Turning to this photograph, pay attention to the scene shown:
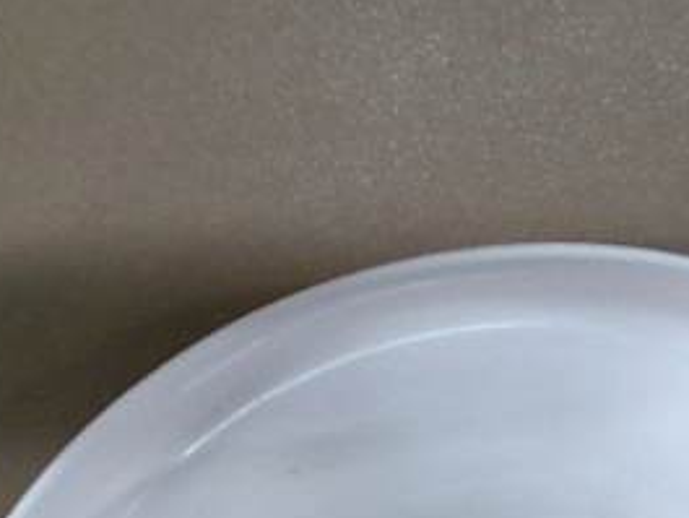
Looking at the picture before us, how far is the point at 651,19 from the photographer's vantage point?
5.91 inches

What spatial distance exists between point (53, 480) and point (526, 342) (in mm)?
70

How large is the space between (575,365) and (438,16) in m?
0.055

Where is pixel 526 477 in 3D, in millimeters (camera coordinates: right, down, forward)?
(28, 33, 149)

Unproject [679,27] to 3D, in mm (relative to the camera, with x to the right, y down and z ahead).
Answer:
(50, -34, 150)

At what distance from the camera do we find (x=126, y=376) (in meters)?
0.156

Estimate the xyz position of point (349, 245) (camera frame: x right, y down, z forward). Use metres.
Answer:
(0.001, -0.002, 0.153)

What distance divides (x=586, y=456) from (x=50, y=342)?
0.272ft

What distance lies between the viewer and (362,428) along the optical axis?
0.487 feet

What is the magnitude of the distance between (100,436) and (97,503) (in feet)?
0.039

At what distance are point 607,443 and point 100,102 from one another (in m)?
0.090

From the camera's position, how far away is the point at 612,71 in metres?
0.151

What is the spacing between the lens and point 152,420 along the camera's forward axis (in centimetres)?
14.3

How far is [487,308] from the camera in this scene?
14.5 centimetres

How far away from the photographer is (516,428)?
0.486 ft

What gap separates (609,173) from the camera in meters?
0.151

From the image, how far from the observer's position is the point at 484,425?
0.148 meters

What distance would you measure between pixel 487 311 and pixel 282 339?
0.030m
